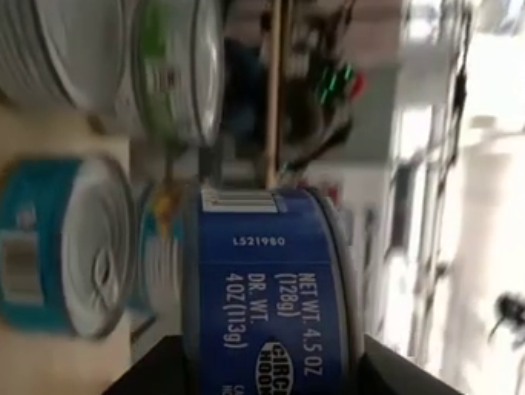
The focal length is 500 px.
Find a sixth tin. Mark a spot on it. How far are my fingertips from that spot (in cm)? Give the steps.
Where the fingertips would meet: at (264, 353), depth ≈ 10.9 cm
Sixth tin: at (272, 349), depth ≈ 9.5 cm
Forward = object depth - fingertip depth = 9.5 - 10.9 = -1.4 cm
Right of the fingertips ≈ 0.0 cm
Down from the fingertips ≈ -0.3 cm
Total distance = √(forward² + right² + down²) = √((-1.4)² + 0.0² + (-0.3)²) = 1.4 cm
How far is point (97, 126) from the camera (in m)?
0.292
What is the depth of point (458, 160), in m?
3.363
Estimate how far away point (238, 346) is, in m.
0.095
